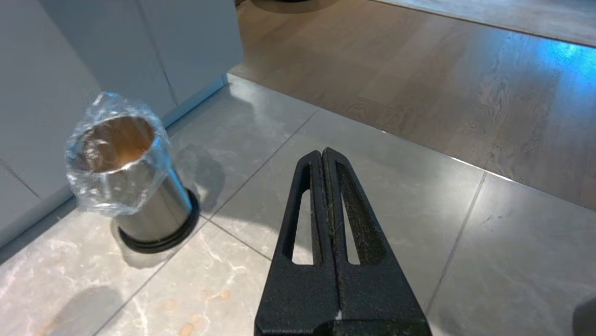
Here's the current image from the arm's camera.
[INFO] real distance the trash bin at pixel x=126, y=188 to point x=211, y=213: 0.29 m
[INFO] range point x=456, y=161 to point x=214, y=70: 0.88 m
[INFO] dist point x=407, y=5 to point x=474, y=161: 1.16 m
